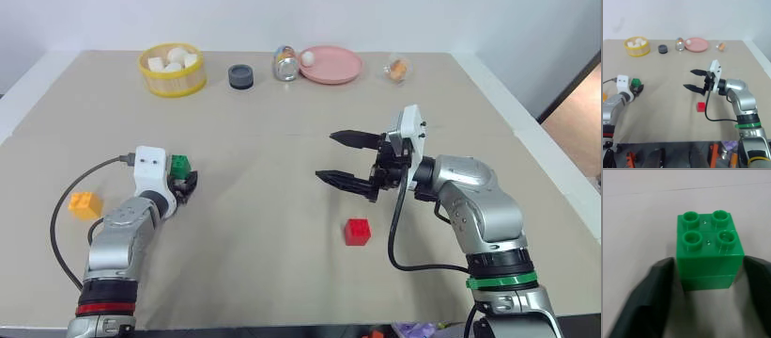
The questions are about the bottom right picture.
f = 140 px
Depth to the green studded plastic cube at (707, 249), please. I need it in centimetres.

about 7.4 cm

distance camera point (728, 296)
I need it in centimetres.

about 9.4 cm

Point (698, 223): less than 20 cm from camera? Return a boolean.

true

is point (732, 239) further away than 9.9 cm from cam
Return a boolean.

false

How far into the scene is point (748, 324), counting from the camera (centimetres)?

about 8.4 cm

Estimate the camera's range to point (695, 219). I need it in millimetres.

about 84 mm

